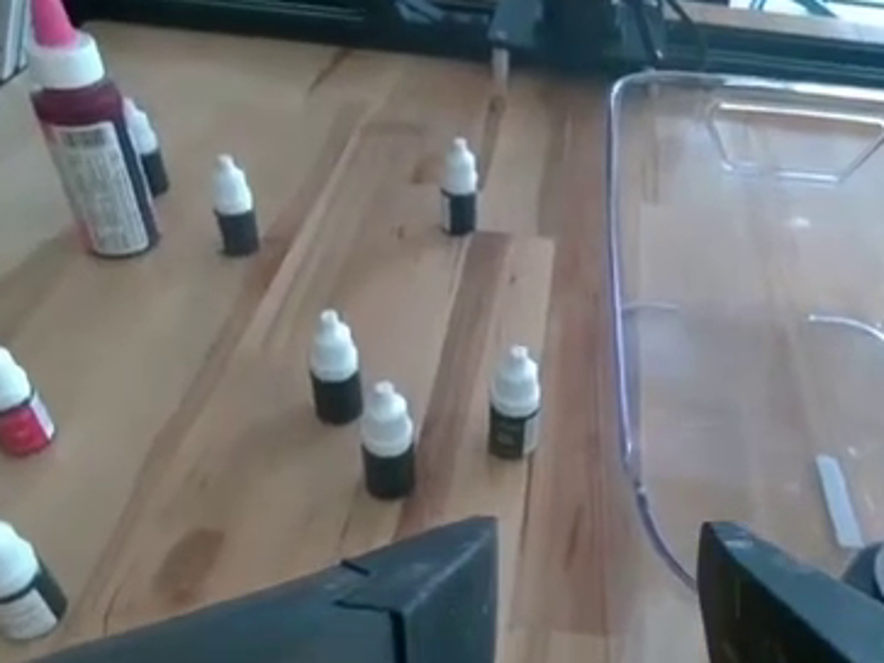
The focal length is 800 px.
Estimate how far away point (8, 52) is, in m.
0.503
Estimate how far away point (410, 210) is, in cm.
43.1
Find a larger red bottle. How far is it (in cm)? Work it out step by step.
Location: (76, 101)
Opposite edges: (42, 131), (124, 100)
Span in the image = √((124 - 42)² + (131 - 100)²) = 88 px
Real span ≈ 3.6 cm
Depth = focal length · real span / span in the image = 800 · 3.6 / 88 = 32.7 cm
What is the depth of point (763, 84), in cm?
56.9
